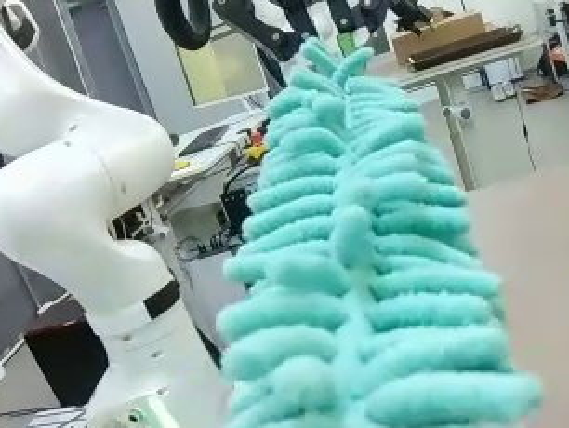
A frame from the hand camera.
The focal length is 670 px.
> Find out if point x=172, y=103 is farther than 2.9m from the camera
Reply YES or NO.
YES
> Estimate the distance that separates point x=131, y=116 and point x=172, y=103. Report lengths in meters. Digits only.
5.15
> How far does the camera sit from point x=538, y=17 (meters)? Digits only.
5.72
> Please determine how far apart point x=538, y=17 and point x=363, y=8 are. Report lengths in meters. Digits only.
6.04
> Check whether the distance from the camera to point x=556, y=121 exceeds 3m. Reply YES or NO.
YES
> I'd like the distance from the camera to point x=473, y=19. Report lengths in meters. Digits only.
2.31
> Can you tell if point x=363, y=8 is more than 0.17m away from the camera? Reply YES or NO.
YES
